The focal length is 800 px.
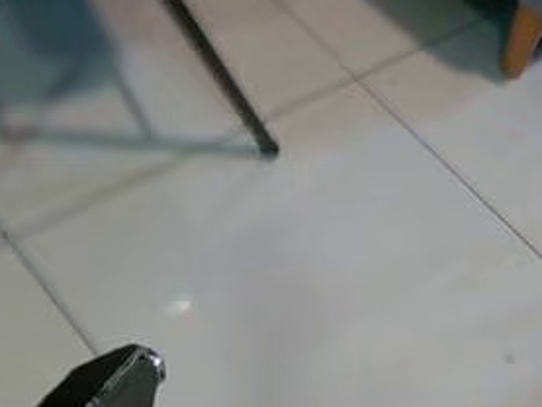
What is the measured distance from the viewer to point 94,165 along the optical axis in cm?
96.2

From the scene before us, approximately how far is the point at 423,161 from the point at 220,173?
285 mm

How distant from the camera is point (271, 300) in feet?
2.973

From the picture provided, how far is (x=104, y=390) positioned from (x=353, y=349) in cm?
82.1

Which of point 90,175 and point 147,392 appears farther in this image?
point 90,175

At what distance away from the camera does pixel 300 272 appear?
0.934 metres

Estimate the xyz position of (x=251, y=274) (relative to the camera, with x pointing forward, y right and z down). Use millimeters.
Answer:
(919, -21, 83)

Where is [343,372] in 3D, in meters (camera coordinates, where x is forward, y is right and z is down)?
(0.875, 0.081, 0.189)

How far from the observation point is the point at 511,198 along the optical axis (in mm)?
1075

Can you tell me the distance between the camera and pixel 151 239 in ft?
3.018

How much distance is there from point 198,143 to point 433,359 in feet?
1.289

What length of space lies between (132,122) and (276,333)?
1.074ft

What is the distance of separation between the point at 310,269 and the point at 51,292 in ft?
0.949

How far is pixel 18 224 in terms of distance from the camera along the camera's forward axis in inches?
35.33

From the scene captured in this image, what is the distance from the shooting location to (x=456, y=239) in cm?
101.6

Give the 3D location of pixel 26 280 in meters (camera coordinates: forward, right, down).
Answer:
(0.862, -0.257, 0.083)

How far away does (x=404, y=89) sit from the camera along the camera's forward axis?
3.809ft

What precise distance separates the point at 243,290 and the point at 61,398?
2.683ft

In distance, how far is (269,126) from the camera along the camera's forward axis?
3.479 feet
